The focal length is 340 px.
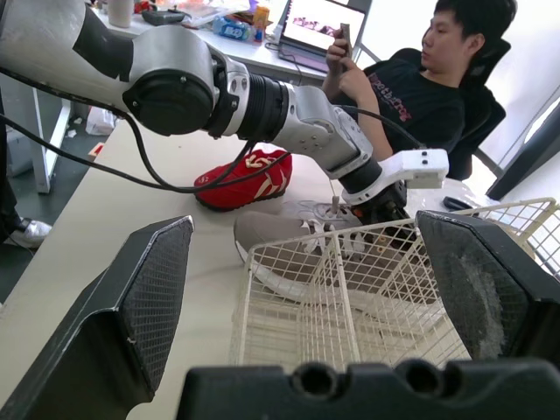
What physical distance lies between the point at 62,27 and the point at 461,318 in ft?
0.959

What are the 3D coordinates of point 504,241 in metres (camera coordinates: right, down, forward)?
(0.048, 0.007, 0.072)

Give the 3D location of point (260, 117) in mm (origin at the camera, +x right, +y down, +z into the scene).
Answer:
(-19, -84, 313)

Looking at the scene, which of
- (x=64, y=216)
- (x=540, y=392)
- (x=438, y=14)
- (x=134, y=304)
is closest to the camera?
(x=540, y=392)

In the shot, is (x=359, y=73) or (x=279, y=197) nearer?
(x=279, y=197)

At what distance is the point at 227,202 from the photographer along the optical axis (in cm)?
46.8

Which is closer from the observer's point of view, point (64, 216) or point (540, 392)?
point (540, 392)

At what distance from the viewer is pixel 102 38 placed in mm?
255

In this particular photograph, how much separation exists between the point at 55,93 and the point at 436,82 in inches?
37.13

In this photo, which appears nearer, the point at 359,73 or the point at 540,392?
the point at 540,392

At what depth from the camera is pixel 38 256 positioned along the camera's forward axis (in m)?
0.352

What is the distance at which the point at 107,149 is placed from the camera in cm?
51.9

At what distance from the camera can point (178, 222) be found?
95 millimetres

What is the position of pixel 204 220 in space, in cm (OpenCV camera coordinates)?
(-10.3, 1.4, 46.1)

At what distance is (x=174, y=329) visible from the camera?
0.086 m

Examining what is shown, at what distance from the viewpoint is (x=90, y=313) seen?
0.193 ft

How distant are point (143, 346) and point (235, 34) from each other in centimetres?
163.2

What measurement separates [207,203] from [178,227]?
0.375 meters

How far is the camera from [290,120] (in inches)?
12.65

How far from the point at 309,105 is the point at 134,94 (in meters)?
0.156

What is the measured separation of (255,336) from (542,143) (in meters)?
0.931

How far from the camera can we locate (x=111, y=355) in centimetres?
6.3

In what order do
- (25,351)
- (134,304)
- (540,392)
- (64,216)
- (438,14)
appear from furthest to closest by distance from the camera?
(438,14) > (64,216) > (25,351) > (134,304) > (540,392)
